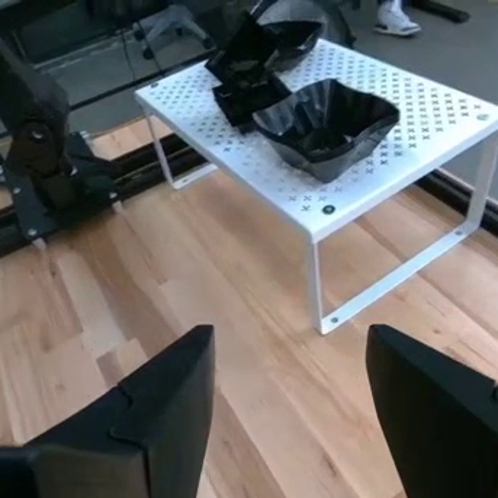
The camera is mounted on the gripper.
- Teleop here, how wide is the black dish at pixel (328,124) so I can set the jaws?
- 89 mm
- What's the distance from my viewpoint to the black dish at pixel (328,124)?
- 404 mm
